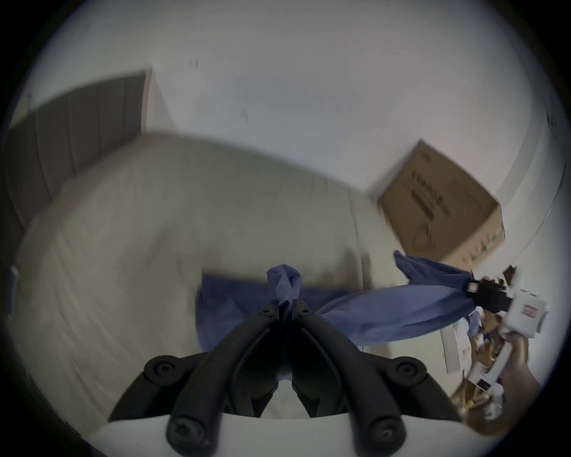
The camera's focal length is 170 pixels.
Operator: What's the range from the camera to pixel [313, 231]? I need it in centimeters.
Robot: 49.1
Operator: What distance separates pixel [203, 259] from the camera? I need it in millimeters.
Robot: 307
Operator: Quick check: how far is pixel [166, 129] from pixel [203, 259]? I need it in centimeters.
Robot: 85.4
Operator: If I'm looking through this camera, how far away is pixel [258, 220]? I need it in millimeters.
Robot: 440
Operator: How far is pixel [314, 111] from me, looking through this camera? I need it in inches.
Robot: 25.9
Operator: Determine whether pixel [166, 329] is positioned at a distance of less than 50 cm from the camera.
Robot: Yes.
